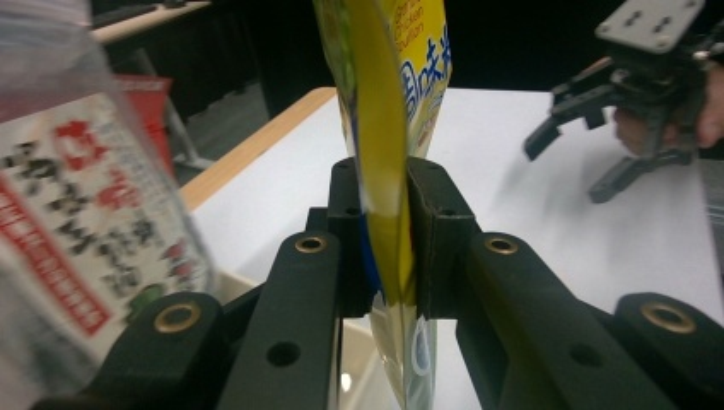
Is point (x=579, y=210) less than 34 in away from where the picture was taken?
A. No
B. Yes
B
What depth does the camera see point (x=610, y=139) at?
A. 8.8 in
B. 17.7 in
B
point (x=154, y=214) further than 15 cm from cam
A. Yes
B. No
A
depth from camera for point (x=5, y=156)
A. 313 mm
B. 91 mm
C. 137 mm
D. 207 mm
C
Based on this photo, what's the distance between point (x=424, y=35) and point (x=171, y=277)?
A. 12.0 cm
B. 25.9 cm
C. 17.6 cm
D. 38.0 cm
C
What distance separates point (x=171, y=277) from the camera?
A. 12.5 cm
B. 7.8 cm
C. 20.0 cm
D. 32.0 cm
C
